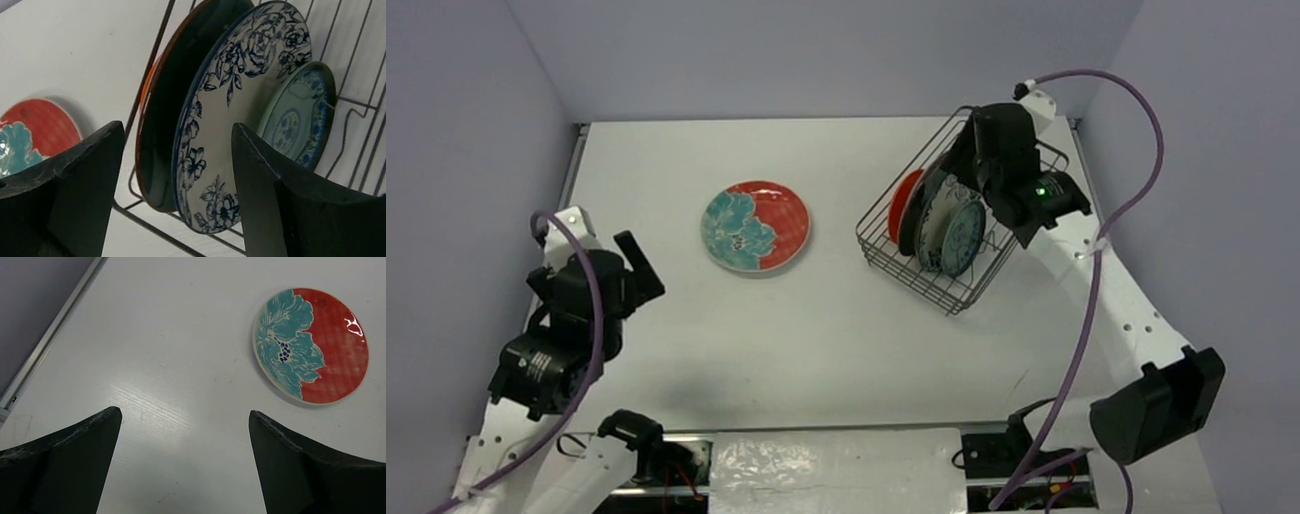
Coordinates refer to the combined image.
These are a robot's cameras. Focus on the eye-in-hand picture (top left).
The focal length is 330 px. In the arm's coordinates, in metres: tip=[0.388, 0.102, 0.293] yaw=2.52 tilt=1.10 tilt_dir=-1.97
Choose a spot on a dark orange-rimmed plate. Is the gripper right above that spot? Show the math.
Dark orange-rimmed plate: pixel (174, 117)
Going straight down, the gripper lands at: (275, 141)
Error right in the image ≈ -0.041 m
Error up in the image ≈ 0.015 m
Image right, in the arm's axes = (cos(yaw), sin(yaw)) = (cos(2.52), sin(2.52)) = (-0.813, 0.582)
Image up, in the arm's axes = (-sin(yaw), cos(yaw)) = (-0.582, -0.813)
Move = error right × image right + error up × image up = -0.041 × (-0.813, 0.582) + 0.015 × (-0.582, -0.813) = (0.025, -0.036) m
Target = tip + move = (0.388, 0.102) + (0.025, -0.036) = (0.413, 0.066) m
Distance to move = √(0.025² + (-0.036)²) = 0.044 m
Lined up (within 0.02 m)? 0.044 ≥ 0.02, so no
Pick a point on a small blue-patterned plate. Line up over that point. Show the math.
Small blue-patterned plate: pixel (301, 117)
Going straight down, the gripper lands at: (275, 141)
Error right in the image ≈ 0.036 m
Error up in the image ≈ 0.023 m
Image right, in the arm's axes = (cos(yaw), sin(yaw)) = (cos(2.52), sin(2.52)) = (-0.813, 0.582)
Image up, in the arm's axes = (-sin(yaw), cos(yaw)) = (-0.582, -0.813)
Move = error right × image right + error up × image up = 0.036 × (-0.813, 0.582) + 0.023 × (-0.582, -0.813) = (-0.043, 0.002) m
Target = tip + move = (0.388, 0.102) + (-0.043, 0.002) = (0.345, 0.104) m
Distance to move = √((-0.043)² + 0.002²) = 0.043 m
Lined up before the move (within 0.02 m)? 0.043 ≥ 0.02, so no
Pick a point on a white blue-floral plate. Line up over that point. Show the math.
White blue-floral plate: pixel (239, 107)
Going straight down, the gripper lands at: (275, 141)
Error right in the image ≈ -0.009 m
Error up in the image ≈ 0.027 m
Image right, in the arm's axes = (cos(yaw), sin(yaw)) = (cos(2.52), sin(2.52)) = (-0.813, 0.582)
Image up, in the arm's axes = (-sin(yaw), cos(yaw)) = (-0.582, -0.813)
Move = error right × image right + error up × image up = -0.009 × (-0.813, 0.582) + 0.027 × (-0.582, -0.813) = (-0.008, -0.027) m
Target = tip + move = (0.388, 0.102) + (-0.008, -0.027) = (0.380, 0.075) m
Distance to move = √((-0.008)² + (-0.027)²) = 0.028 m
Lined up before the move (within 0.02 m)? 0.028 ≥ 0.02, so no
